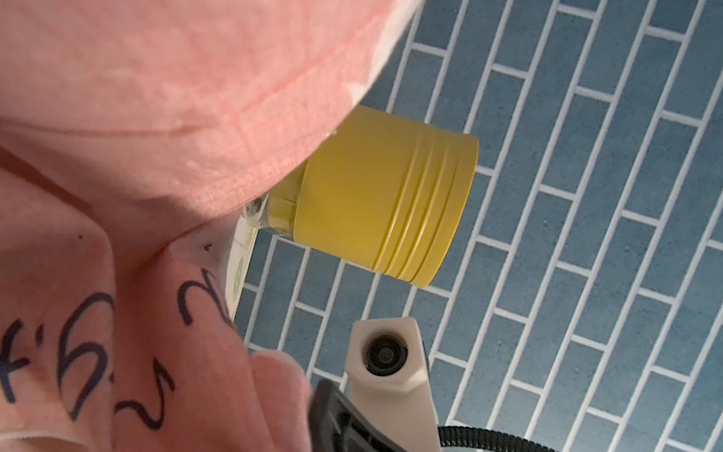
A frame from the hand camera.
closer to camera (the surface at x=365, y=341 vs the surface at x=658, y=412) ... The surface at x=365, y=341.
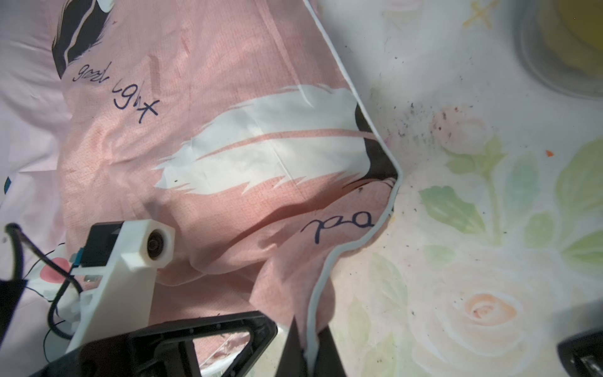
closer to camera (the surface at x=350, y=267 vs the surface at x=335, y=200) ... The surface at x=335, y=200.
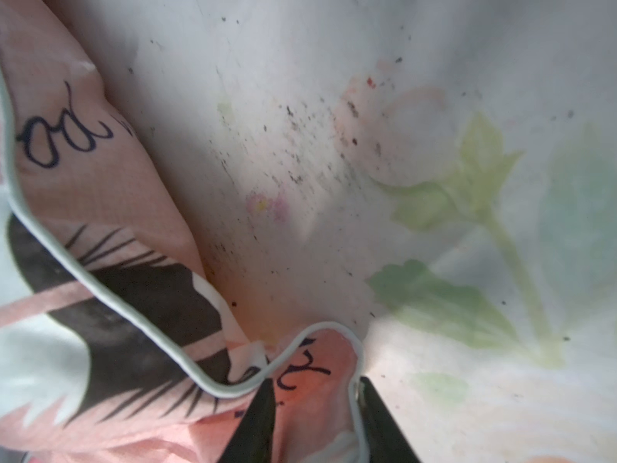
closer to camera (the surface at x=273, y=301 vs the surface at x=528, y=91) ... The surface at x=528, y=91.
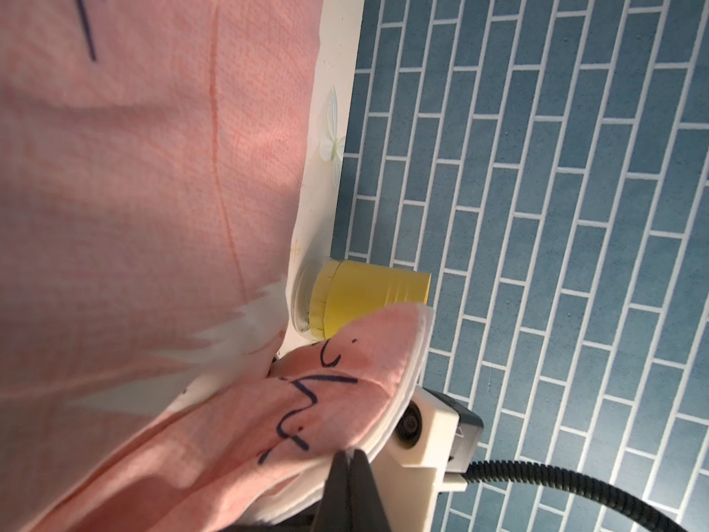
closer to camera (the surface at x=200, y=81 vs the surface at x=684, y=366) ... The surface at x=200, y=81.
